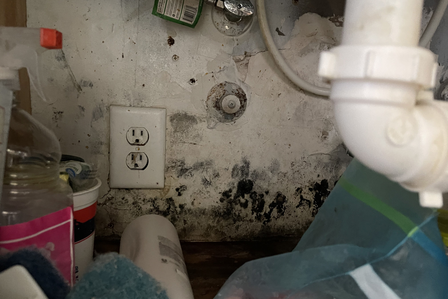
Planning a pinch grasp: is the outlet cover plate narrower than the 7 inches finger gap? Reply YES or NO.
YES
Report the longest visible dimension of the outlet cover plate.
4.7 inches or so.
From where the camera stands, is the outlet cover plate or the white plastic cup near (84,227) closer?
The white plastic cup is the nearer one.
